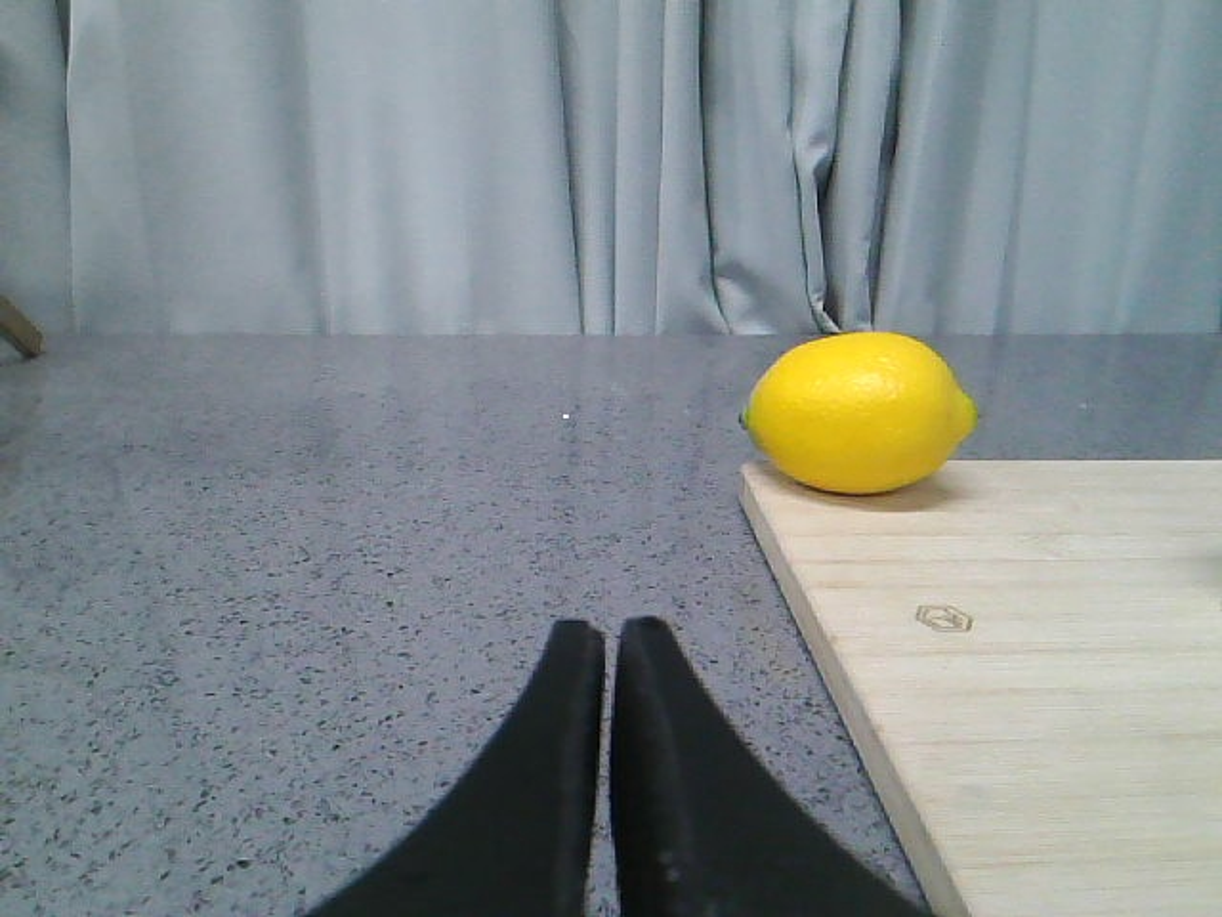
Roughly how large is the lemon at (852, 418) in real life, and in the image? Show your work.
Actual size ~ 7.4 cm
Opposite edges: (794, 478), (926, 345)
Size in the image = sqrt((926 - 794)**2 + (478 - 345)**2) = 187 px
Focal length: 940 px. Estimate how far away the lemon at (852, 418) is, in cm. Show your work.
Distance from the camera = focal length * actual size / size in the image = 940 * 7.4 / 187 = 37.2 cm
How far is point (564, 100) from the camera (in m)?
0.69
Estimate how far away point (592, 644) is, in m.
0.10
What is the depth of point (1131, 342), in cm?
73.9
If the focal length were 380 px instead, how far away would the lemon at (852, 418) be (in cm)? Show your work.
Distance from the camera = focal length * actual size / size in the image = 380 * 7.4 / 187 = 15.0 cm
